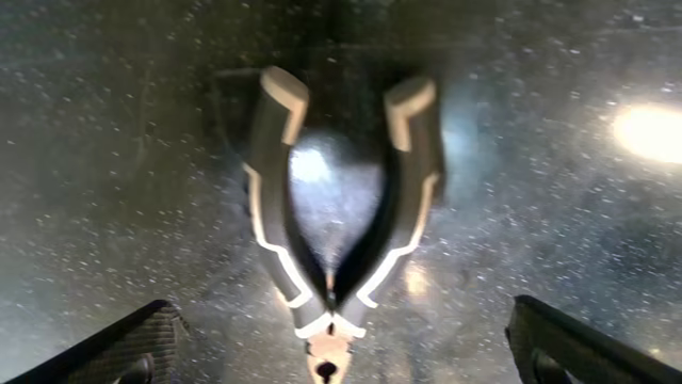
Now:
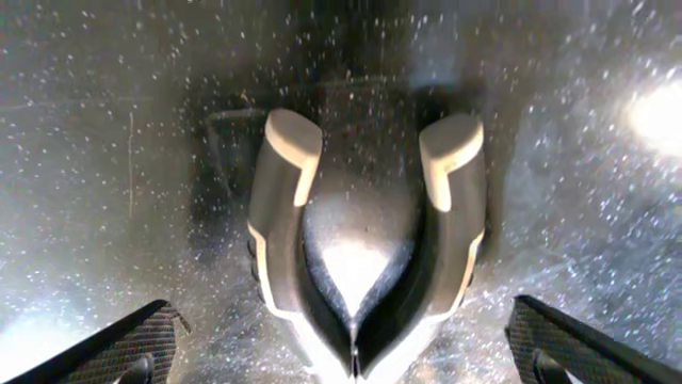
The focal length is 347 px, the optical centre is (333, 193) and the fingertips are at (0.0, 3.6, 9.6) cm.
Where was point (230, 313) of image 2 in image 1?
[221, 258]
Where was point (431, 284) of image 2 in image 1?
[394, 220]
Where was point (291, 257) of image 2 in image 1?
[280, 194]
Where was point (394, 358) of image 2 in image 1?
[365, 291]
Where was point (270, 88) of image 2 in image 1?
[265, 51]
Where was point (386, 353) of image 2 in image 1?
[358, 288]
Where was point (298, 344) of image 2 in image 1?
[283, 274]
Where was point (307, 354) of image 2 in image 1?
[291, 282]
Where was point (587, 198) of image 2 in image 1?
[520, 155]
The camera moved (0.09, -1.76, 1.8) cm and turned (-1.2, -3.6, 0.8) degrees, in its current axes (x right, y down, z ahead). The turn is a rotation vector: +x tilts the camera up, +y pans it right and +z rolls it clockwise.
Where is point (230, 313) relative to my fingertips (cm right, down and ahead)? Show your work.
Match in image 1: (221, 258)
Lens distortion: small
Without the rotation = (221, 258) rotated by (1.2, 3.6, -0.8) degrees = (246, 251)
Disparity in y = 251 − 313 = -62 px
Pixels from centre = 251 − 193 = 58 px
Depth = (focal length × move down − pixels from centre × move ahead) / disparity = (347 × (-1.76) − 58 × 1.8) / (-62) = (-610.72 − 104.4) / (-62) = -715.12 / (-62) = 11.5 cm
Right of the camera = (x − centre x) × depth / focal length = (230 − 333) × 11.5 / 347 = -3.4 cm
Down from the camera = (y − centre y) × depth / focal length = (313 − 193) × 11.5 / 347 = 4.0 cm
From the fingertips = (right, down, depth) − fingertips = (-3.4, 4.0, 11.5) − (0.0, 3.6, 9.6) = (-3.4, 0.4, 1.9) cm
Between the fingers? maybe
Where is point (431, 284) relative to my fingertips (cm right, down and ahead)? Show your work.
Match in image 1: (394, 220)
Lens distortion: small
Without the rotation = (394, 220) rotated by (1.2, 3.6, -0.8) degrees = (417, 212)
Disparity in y = 212 − 284 = -72 px
Pixels from centre = 212 − 193 = 19 px
Depth = (focal length × move down − pixels from centre × move ahead) / disparity = (347 × (-1.76) − 19 × 1.8) / (-72) = (-610.72 − 34.2) / (-72) = -644.92 / (-72) = 9.0 cm
Right of the camera = (x − centre x) × depth / focal length = (431 − 333) × 9.0 / 347 = 2.5 cm
Down from the camera = (y − centre y) × depth / focal length = (284 − 193) × 9.0 / 347 = 2.4 cm
From the fingertips = (right, down, depth) − fingertips = (2.5, 2.4, 9.0) − (0.0, 3.6, 9.6) = (2.5, -1.2, -0.6) cm
Between the fingers? maybe
